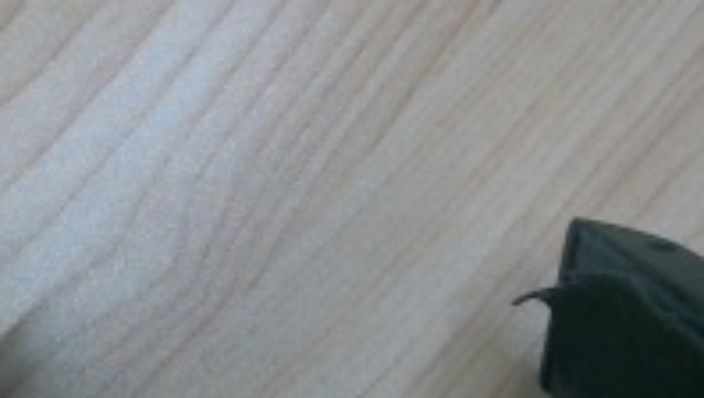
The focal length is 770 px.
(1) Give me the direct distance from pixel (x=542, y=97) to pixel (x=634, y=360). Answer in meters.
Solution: approximately 0.065 m
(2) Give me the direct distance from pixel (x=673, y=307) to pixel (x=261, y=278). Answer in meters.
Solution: approximately 0.055 m
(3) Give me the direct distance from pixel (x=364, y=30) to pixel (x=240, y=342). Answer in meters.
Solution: approximately 0.063 m
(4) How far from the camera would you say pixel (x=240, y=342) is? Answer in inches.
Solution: approximately 4.2 in
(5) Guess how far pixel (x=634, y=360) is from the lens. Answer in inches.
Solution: approximately 3.2 in
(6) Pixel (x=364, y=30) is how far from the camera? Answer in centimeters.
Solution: approximately 14.2 cm
